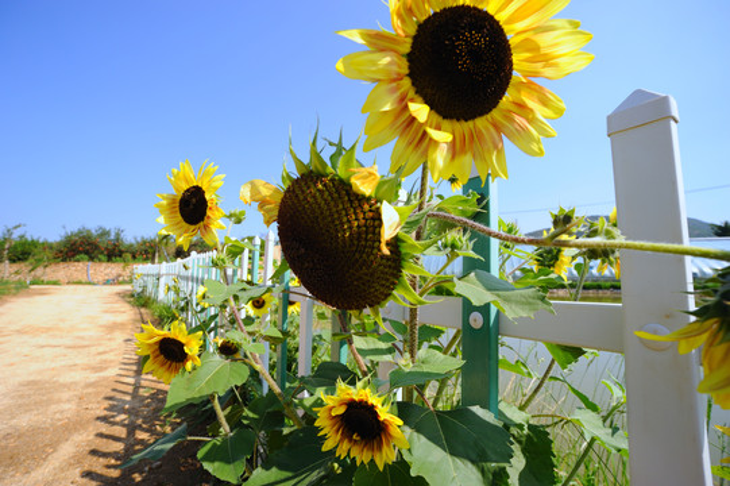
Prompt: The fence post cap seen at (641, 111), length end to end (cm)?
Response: I'd put the fence post cap seen at (641, 111) at 10.0cm.

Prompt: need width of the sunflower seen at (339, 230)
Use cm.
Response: I'd estimate 21.4cm.

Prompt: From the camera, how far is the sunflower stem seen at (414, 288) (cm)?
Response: Depth: 72.0cm.

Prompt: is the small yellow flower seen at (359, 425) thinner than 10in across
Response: Yes

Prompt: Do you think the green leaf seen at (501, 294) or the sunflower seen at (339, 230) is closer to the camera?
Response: The sunflower, it seems.

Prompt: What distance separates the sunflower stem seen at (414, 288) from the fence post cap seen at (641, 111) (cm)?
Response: Roughly 41.2cm in a straight line.

